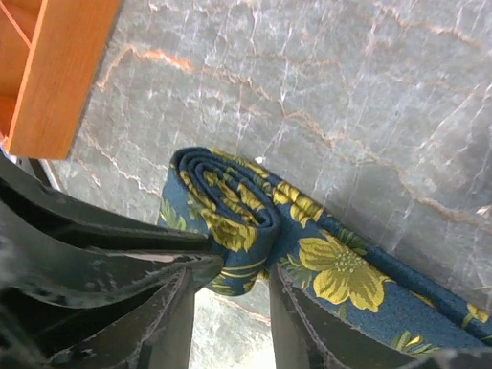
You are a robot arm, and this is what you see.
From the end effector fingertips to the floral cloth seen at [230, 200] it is 2.1 in.
